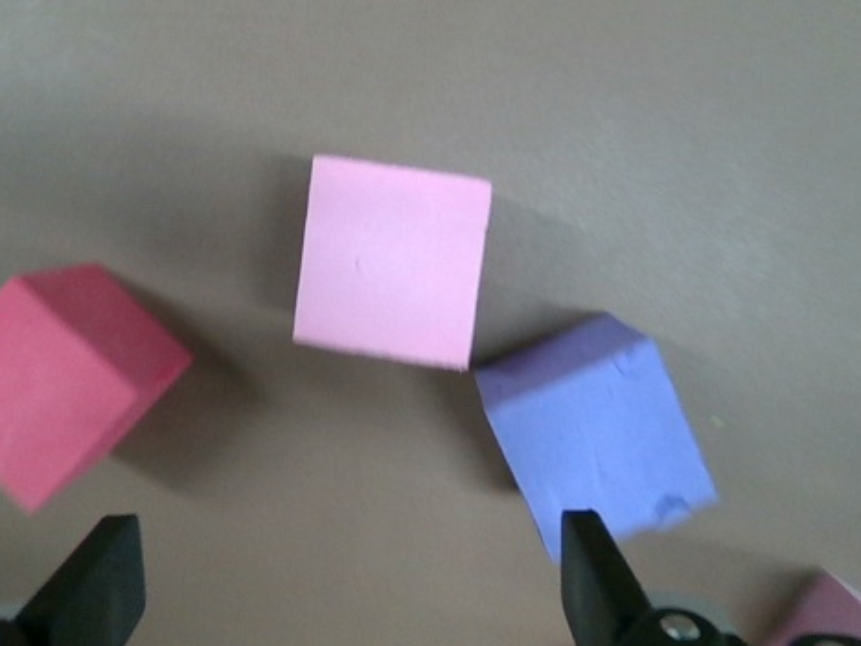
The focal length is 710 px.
gripper-frame offset to the pink block at (61, 361)? Don't use digits.

Left: four inches, up: one inch and forward: three inches

Distance from the jaw tips to the purple block at (585, 416) along the approach axis? Don't use digits.

Three inches

Please report the left/right offset of the purple block at (585, 416) from the gripper. Don't use digits.

Right: three inches

